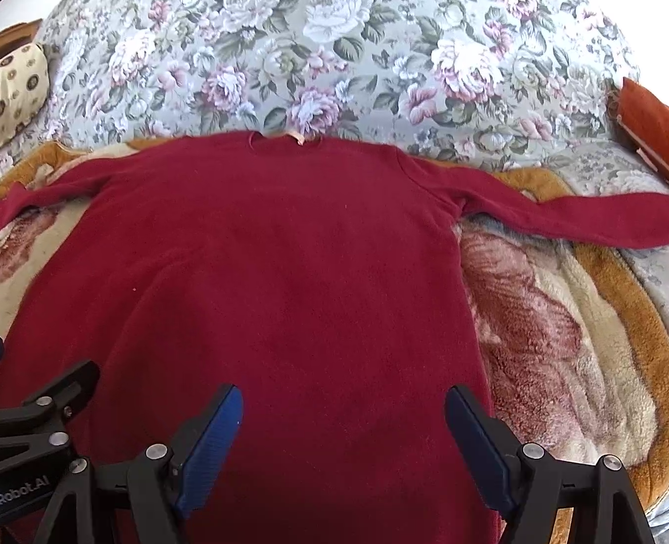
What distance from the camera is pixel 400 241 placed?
22.1cm

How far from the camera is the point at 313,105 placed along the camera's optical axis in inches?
16.27

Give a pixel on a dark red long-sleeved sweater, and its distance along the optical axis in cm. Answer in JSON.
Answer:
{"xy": [277, 273], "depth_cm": 18.5}

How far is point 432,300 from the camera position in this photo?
181 mm

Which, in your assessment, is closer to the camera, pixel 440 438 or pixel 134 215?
pixel 440 438

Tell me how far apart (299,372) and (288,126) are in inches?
15.94

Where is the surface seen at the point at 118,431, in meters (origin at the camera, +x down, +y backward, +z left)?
(0.072, -0.104, 0.105)

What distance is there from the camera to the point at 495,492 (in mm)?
56

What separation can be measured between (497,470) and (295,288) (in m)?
0.143

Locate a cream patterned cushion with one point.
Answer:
(5, 90)

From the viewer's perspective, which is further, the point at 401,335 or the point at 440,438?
the point at 401,335

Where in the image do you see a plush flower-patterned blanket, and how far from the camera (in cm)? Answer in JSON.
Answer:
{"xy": [559, 343], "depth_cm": 17.2}

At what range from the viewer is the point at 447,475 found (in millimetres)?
106

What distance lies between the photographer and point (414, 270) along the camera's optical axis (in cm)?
19.9

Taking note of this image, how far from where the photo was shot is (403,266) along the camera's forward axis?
201 millimetres

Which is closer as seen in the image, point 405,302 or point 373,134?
point 405,302

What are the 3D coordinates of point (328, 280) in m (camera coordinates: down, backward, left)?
(0.005, -0.186, 0.003)

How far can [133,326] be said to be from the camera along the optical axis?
0.476ft

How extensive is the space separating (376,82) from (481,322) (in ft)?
1.254

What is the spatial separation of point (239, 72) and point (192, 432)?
1.631ft

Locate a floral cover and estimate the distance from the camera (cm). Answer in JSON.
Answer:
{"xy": [337, 56], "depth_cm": 38.4}
